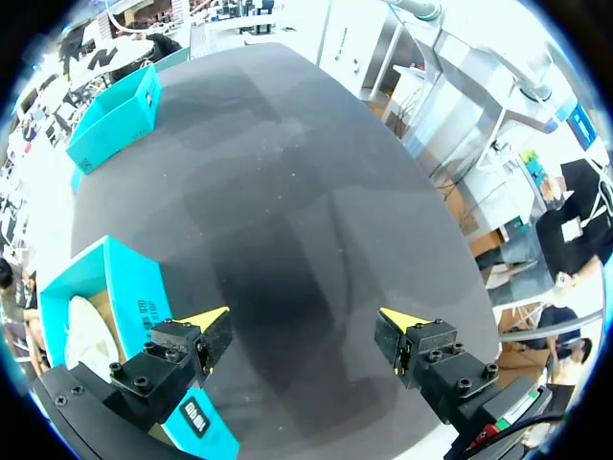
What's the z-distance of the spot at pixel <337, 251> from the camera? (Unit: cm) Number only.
34.7
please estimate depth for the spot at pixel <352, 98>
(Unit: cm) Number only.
54.5
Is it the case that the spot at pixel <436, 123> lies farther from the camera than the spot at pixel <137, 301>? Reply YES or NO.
YES.
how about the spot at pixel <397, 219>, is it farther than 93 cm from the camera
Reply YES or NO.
NO.
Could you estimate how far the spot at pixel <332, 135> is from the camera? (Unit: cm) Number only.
45.4
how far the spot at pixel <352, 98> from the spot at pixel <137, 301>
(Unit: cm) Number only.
74.8
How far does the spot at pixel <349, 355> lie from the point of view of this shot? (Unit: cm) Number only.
28.4
